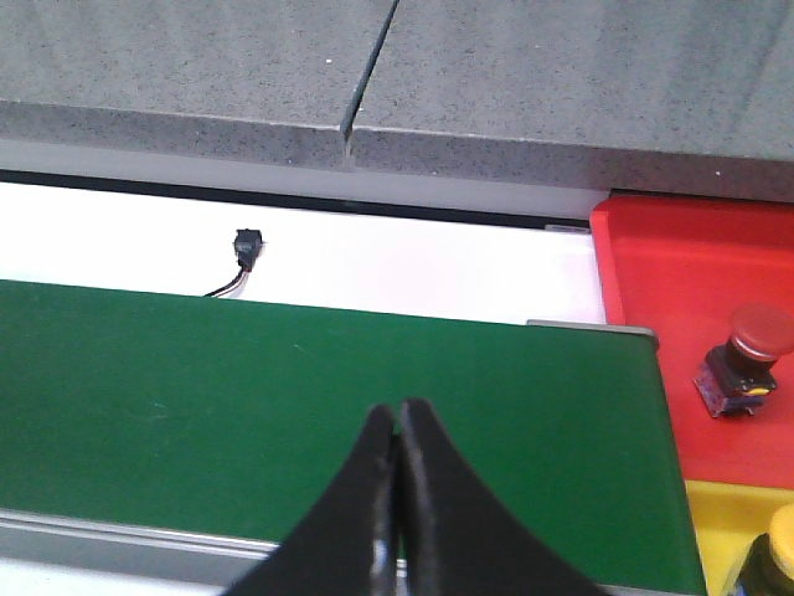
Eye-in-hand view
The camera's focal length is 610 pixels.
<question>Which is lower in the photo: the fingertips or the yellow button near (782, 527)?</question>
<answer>The yellow button near (782, 527).</answer>
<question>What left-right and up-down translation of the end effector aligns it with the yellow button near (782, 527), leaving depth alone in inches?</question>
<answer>Right by 7.7 inches and down by 6.2 inches.</answer>
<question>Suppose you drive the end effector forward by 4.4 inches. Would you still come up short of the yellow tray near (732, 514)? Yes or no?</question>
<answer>Yes.</answer>
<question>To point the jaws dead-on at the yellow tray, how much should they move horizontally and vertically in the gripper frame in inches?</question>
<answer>Right by 7.5 inches and down by 7.0 inches.</answer>
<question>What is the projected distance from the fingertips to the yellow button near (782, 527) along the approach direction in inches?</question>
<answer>Around 6.1 inches.</answer>
